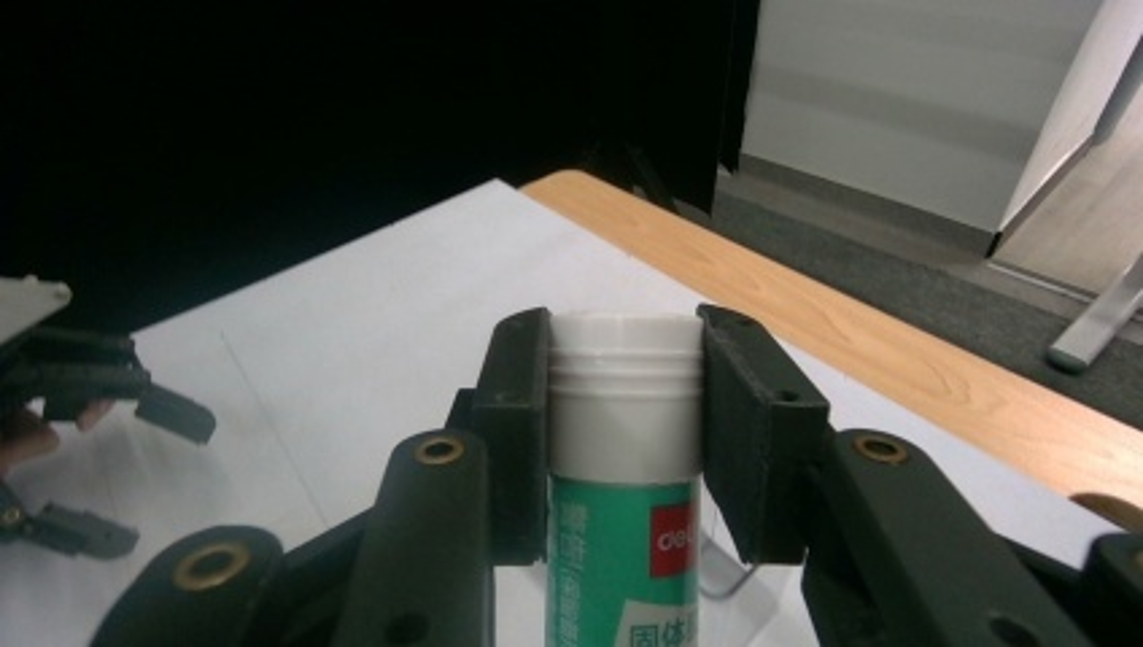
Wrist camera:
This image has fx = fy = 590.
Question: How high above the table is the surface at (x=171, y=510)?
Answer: 0.0 cm

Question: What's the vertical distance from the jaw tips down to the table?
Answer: 21.3 cm

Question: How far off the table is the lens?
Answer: 29.2 cm

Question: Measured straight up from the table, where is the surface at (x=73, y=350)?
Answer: 9.2 cm

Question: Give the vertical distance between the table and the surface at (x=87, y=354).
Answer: 8.8 cm

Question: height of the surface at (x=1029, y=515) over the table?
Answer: 1.7 cm

